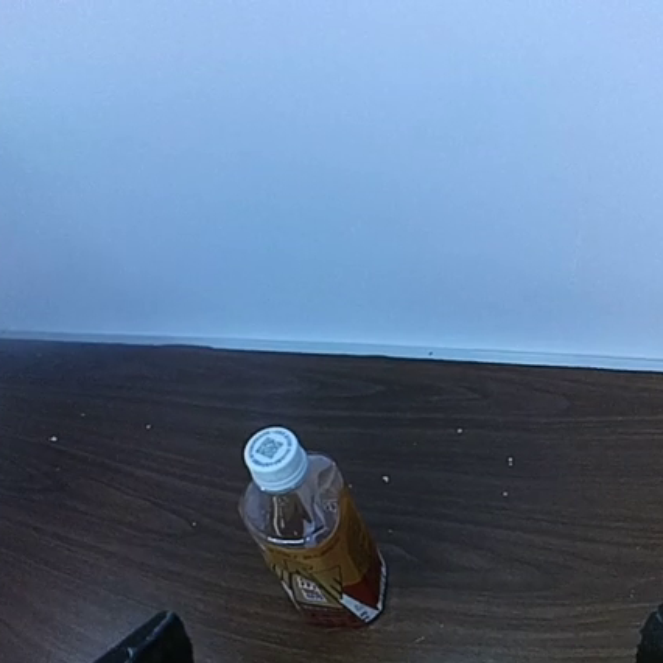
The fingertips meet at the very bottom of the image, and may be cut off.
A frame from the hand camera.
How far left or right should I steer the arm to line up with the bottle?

5.8 cm left.

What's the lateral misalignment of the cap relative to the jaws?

6.8 cm left.

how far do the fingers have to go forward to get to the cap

15.6 cm.

